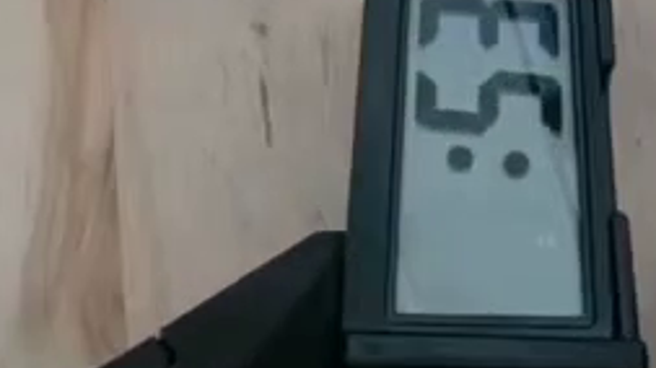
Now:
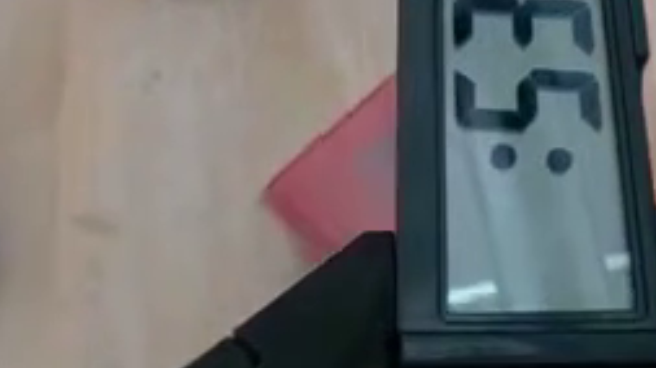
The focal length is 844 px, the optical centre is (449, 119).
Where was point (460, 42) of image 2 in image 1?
moved
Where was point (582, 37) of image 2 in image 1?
moved
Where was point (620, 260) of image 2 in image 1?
moved
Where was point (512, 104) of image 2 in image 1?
moved
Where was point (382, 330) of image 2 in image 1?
on the gripper
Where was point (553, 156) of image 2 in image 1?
moved
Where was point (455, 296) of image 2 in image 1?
moved
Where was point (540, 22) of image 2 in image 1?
moved
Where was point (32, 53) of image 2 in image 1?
out of view
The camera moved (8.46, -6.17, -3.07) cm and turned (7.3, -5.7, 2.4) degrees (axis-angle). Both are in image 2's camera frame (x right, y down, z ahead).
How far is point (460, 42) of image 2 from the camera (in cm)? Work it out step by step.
In image 1: it moved, so can't triangulate
Depth by eye ≈ 11.3 cm
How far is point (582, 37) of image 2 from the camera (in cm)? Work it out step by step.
In image 1: it moved, so can't triangulate
Depth by eye ≈ 11.4 cm
